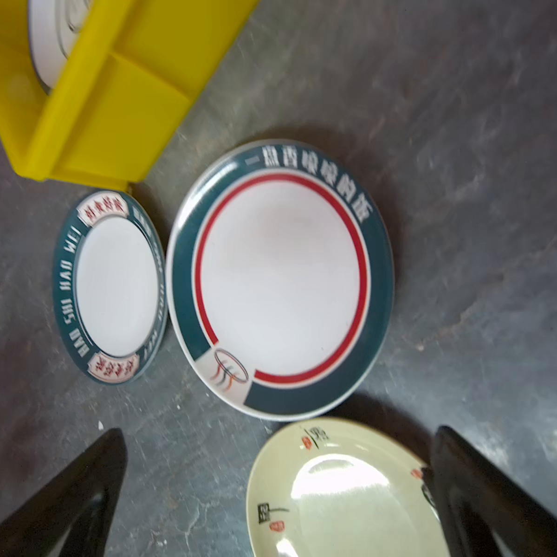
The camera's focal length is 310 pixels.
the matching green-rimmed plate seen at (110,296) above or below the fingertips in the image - above
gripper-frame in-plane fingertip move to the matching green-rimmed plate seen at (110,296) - left 0.166 metres / down 0.081 metres
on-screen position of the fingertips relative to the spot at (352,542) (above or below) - above
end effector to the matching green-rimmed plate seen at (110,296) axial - 0.218 metres
